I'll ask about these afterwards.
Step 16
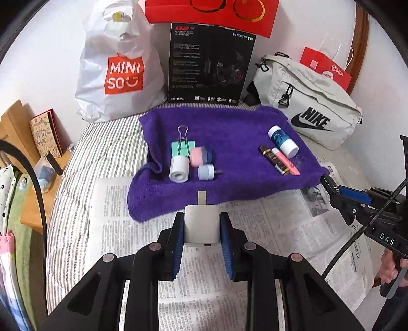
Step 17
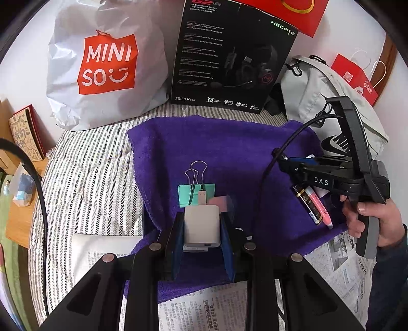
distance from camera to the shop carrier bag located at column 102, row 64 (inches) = 5.0
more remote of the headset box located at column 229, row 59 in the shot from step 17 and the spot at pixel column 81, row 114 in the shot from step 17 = headset box located at column 229, row 59 in the shot from step 17
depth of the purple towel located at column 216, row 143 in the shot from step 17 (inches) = 9.4
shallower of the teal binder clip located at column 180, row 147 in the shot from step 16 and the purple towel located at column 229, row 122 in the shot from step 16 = teal binder clip
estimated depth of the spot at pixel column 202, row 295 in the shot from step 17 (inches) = 5.1
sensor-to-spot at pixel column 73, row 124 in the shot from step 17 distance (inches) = 7.8
